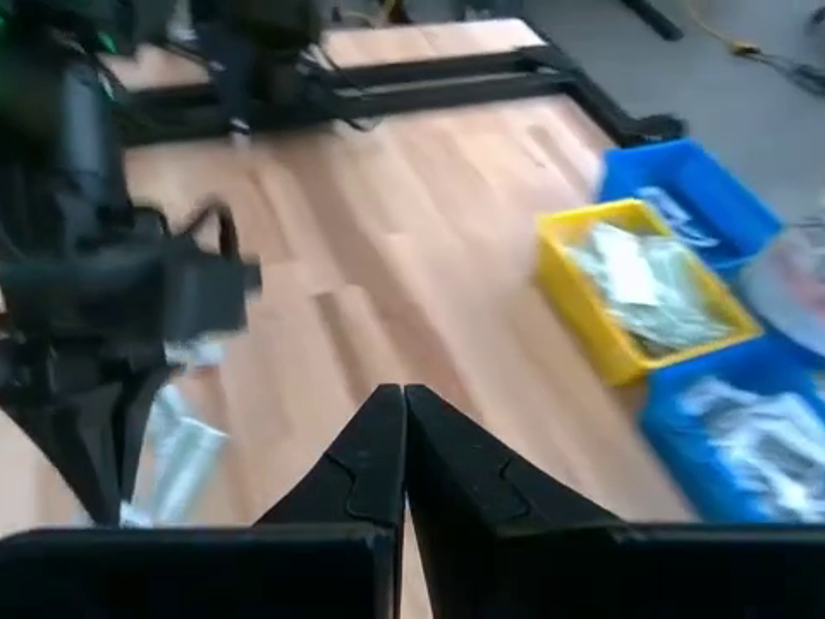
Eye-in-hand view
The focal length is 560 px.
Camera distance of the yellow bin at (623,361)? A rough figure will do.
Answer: 16 inches
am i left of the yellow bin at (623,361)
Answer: yes
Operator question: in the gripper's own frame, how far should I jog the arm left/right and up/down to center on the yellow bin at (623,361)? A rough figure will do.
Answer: right by 7 inches, down by 5 inches
